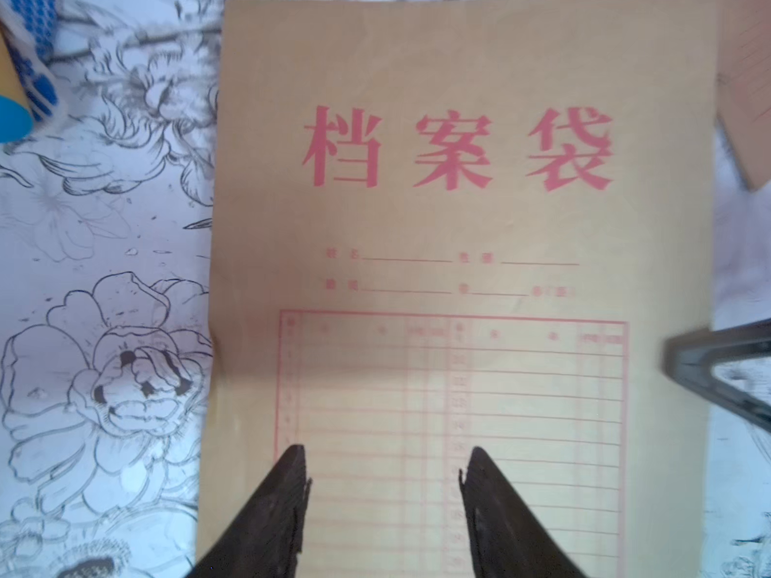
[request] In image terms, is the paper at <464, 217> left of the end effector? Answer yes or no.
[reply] No.
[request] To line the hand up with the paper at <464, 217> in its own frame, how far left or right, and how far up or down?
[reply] 0.036 meters right and 0.042 meters up.
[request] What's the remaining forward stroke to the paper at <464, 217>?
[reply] 0.090 meters.
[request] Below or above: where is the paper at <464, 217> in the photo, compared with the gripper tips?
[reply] Above.
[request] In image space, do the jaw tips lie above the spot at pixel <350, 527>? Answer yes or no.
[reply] Yes.
